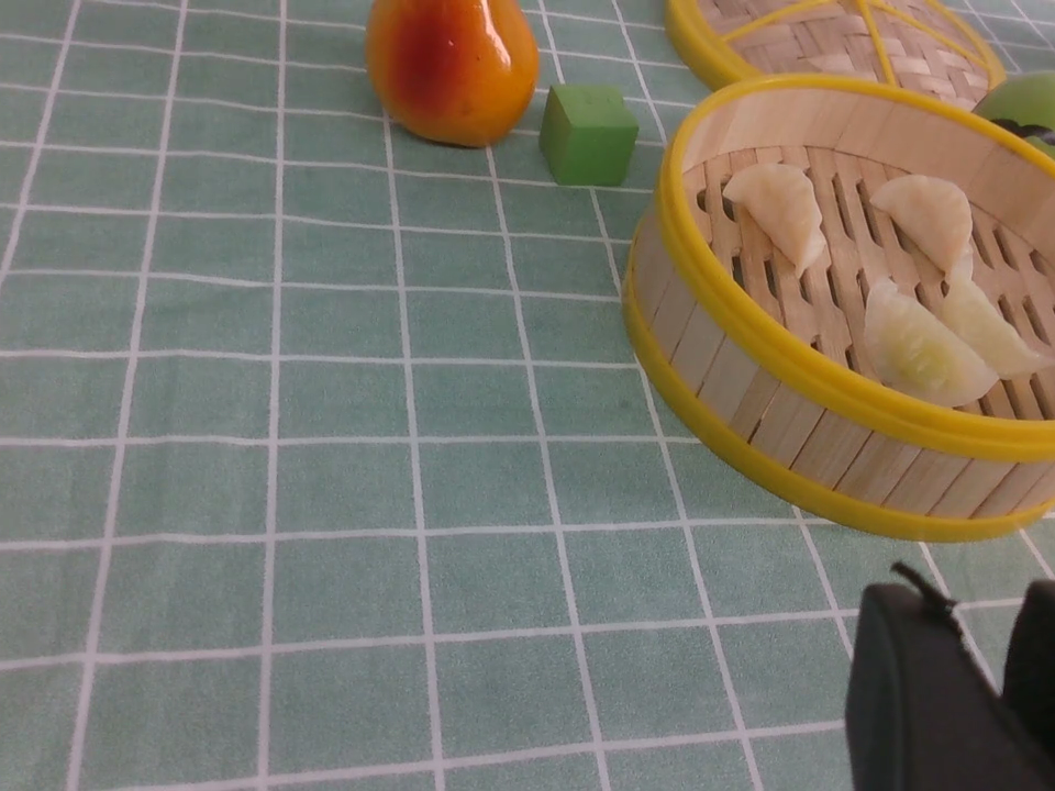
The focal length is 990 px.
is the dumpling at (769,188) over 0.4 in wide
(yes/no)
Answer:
yes
